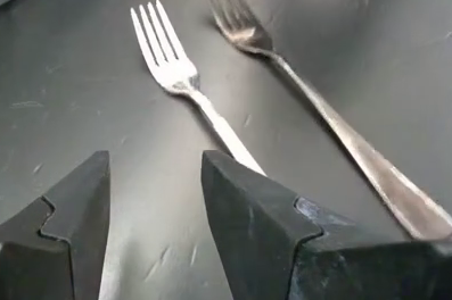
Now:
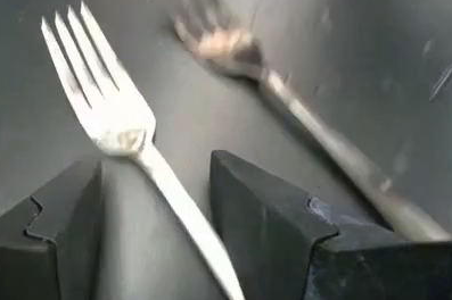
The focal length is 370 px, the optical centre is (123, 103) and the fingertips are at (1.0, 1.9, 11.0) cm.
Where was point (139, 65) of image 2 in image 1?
[188, 43]
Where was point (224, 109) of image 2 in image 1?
[247, 73]
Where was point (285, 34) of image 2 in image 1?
[290, 31]
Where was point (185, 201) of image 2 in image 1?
[224, 127]
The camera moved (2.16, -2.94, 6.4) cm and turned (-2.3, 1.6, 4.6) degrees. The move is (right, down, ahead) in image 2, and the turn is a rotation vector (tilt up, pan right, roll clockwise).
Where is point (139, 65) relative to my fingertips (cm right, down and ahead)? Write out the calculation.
Match in image 1: (188, 43)
Lens distortion: small
Corrected for the turn = (188, 43) rotated by (2.3, -1.6, -4.6) degrees = (172, 23)
Parallax in y = 23 - 65 = -42 px
Pixels from centre = 23 - 103 = -80 px
Depth = (focal length * move down - pixels from centre * move ahead) / parallax = (370 * (-2.94) - (-80) * 6.4) / (-42) = (-1087.8 - (-512)) / (-42) = -575.8 / (-42) = 13.7 cm
Right of the camera = (x - centre x) * depth / focal length = (139 - 123) * 13.7 / 370 = 0.6 cm
Down from the camera = (y - centre y) * depth / focal length = (65 - 103) * 13.7 / 370 = -1.4 cm
Offset = (right, down, depth) - fingertips = (0.6, -1.4, 13.7) - (1.0, 1.9, 11.0) = (-0.4, -3.3, 2.7) cm
Between the fingers? no
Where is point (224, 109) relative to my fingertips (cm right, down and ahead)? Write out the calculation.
Match in image 1: (247, 73)
Lens distortion: small
Corrected for the turn = (247, 73) rotated by (2.3, -1.6, -4.6) degrees = (233, 49)
Parallax in y = 49 - 109 = -60 px
Pixels from centre = 49 - 103 = -54 px
Depth = (focal length * move down - pixels from centre * move ahead) / parallax = (370 * (-2.94) - (-54) * 6.4) / (-60) = (-1087.8 - (-345.6)) / (-60) = -742.2 / (-60) = 12.4 cm
Right of the camera = (x - centre x) * depth / focal length = (224 - 123) * 12.4 / 370 = 3.4 cm
Down from the camera = (y - centre y) * depth / focal length = (109 - 103) * 12.4 / 370 = 0.2 cm
Offset = (right, down, depth) - fingertips = (3.4, 0.2, 12.4) - (1.0, 1.9, 11.0) = (2.4, -1.7, 1.4) cm
Between the fingers? no
